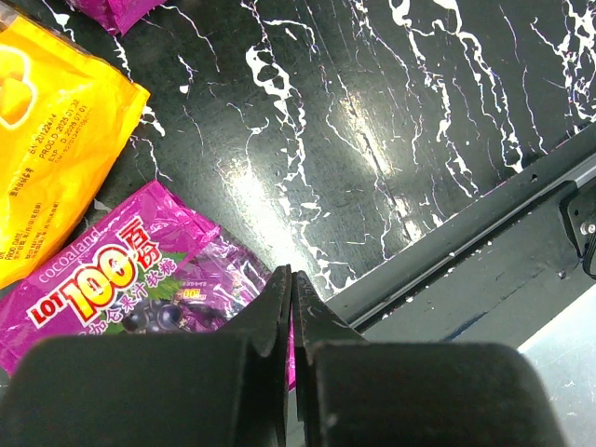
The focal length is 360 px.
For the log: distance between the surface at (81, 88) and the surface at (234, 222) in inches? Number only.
5.2

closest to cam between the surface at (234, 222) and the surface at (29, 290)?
surface at (29, 290)

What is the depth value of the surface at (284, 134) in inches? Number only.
11.0

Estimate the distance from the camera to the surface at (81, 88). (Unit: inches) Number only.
6.7

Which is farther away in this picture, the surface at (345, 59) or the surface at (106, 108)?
surface at (345, 59)

